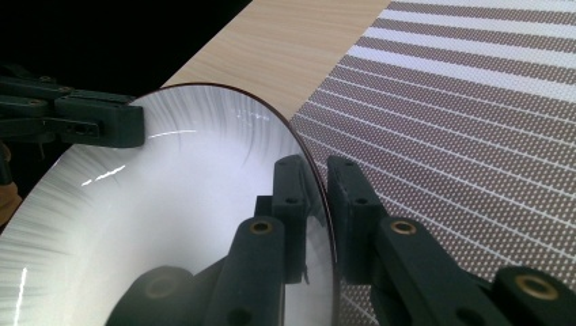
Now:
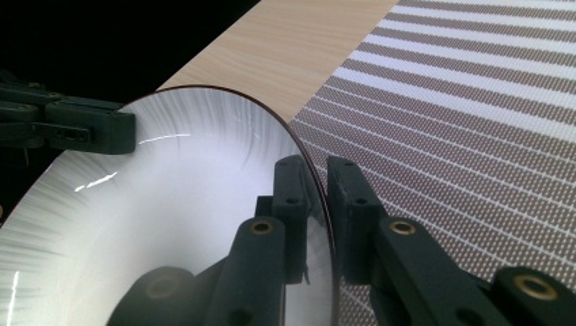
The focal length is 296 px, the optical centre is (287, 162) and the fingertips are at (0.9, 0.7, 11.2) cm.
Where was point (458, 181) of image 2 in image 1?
[460, 173]
